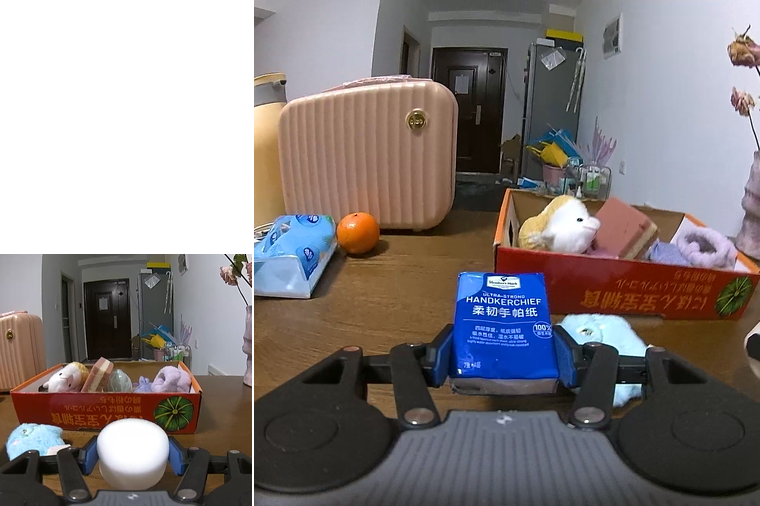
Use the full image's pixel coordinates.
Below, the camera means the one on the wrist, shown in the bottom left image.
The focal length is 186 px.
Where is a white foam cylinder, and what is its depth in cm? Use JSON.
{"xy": [132, 453], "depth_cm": 11.4}
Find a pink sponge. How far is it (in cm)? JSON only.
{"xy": [99, 376], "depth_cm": 31.2}
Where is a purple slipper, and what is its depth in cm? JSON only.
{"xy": [172, 379], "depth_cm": 29.5}
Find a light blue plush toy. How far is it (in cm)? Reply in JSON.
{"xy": [35, 440], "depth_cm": 21.4}
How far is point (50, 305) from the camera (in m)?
2.55
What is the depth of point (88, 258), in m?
3.54
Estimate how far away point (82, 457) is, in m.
0.10
